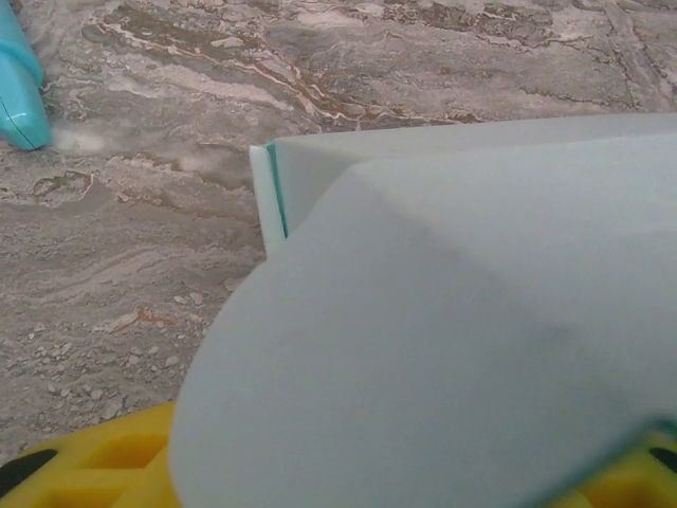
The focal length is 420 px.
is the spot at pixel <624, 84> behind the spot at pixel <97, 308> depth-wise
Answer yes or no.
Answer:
Yes
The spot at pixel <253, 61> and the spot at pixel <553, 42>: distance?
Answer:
Approximately 19.5 cm.
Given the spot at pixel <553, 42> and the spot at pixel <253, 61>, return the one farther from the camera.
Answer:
That would be the spot at pixel <553, 42>.
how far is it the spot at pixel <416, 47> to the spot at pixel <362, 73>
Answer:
Close to 4.4 cm.
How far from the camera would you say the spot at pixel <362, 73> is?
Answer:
Its depth is about 22.7 cm.
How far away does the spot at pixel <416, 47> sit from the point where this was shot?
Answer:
24.5 cm.
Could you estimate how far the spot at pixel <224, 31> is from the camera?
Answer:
Approximately 22.6 cm.
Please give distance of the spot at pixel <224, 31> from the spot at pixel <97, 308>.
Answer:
I'd say 16.4 cm.
